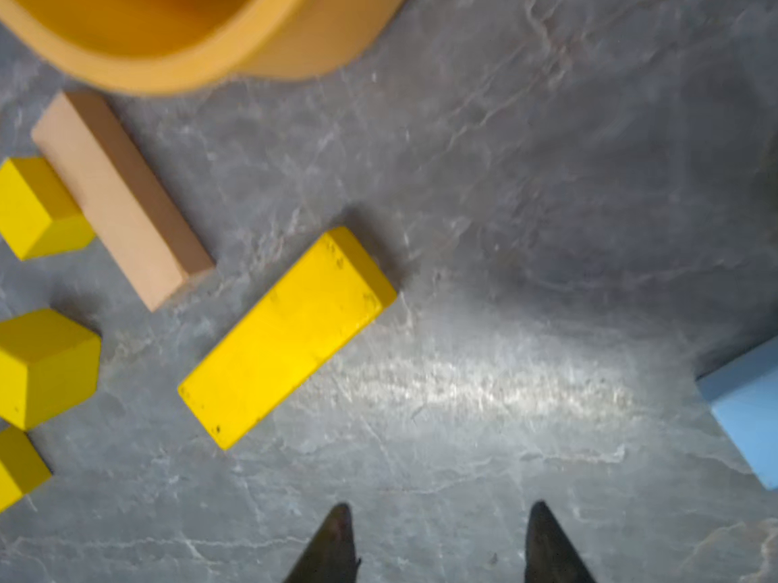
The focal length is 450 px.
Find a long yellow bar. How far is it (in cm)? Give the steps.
Pixel: (335, 293)
Edge pixels: (254, 306), (314, 370)
Apparent span = √((314 − 254)² + (370 − 306)²) = 88 px
Real span ≈ 2.9 cm
Distance from the camera = focal length × real span / apparent span = 450 × 2.9 / 88 = 14.8 cm
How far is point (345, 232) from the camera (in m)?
0.15
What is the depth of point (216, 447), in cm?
19.5
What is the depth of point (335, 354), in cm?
16.9
